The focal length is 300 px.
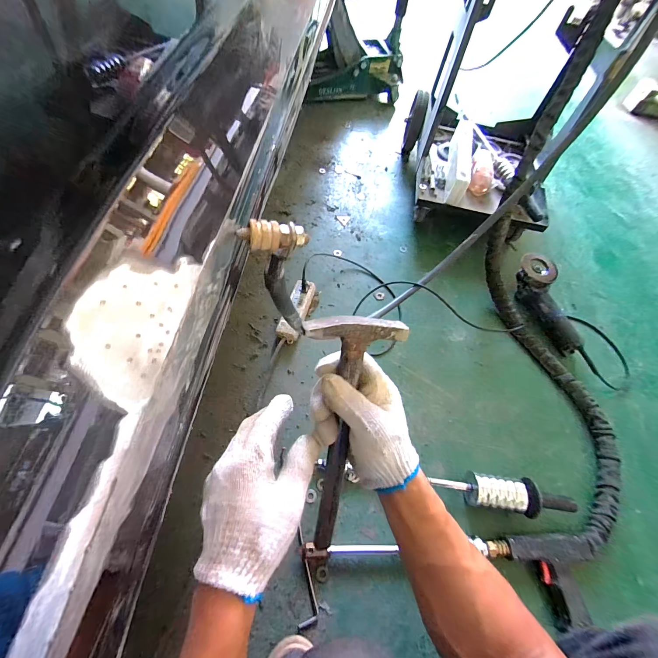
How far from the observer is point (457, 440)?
724 millimetres

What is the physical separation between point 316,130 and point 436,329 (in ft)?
3.33

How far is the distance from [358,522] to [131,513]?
0.56 meters

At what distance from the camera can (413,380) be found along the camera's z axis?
791 mm

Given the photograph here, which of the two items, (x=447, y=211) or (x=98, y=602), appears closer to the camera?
(x=98, y=602)

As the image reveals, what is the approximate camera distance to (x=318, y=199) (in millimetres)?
1053

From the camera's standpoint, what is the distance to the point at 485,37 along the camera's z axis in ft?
4.16

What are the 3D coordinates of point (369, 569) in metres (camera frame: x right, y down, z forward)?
(0.076, 0.454, 0.571)

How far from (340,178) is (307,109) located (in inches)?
19.23

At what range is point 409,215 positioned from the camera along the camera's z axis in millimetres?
1048

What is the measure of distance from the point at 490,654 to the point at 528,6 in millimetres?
1799

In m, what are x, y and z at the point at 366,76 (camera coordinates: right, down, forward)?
(0.166, -1.106, 1.327)

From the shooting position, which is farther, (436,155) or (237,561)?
(436,155)

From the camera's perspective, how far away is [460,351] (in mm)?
835

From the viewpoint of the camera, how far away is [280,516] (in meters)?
0.24

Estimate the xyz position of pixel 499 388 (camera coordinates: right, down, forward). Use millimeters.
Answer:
(453, 158, 803)

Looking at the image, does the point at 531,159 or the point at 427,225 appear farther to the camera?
the point at 427,225

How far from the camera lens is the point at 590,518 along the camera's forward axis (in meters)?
0.63

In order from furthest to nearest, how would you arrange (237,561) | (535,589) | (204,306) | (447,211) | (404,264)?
(447,211) → (404,264) → (535,589) → (237,561) → (204,306)

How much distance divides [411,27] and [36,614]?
5.735ft

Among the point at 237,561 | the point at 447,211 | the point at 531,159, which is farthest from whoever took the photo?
the point at 447,211

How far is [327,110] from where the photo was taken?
137.3cm

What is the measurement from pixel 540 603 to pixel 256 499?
0.67 meters
